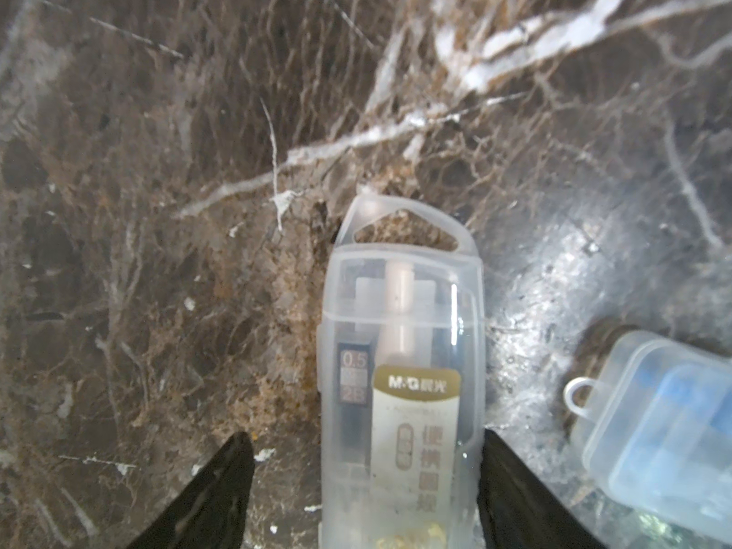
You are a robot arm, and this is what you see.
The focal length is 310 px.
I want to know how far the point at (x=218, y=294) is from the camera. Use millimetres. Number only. 101
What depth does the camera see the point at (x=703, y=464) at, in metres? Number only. 0.076
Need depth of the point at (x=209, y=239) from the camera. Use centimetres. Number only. 9.8
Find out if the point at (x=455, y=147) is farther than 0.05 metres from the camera Yes
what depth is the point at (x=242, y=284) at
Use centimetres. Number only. 9.9
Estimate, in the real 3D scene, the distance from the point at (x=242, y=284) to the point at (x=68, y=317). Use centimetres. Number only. 6.9
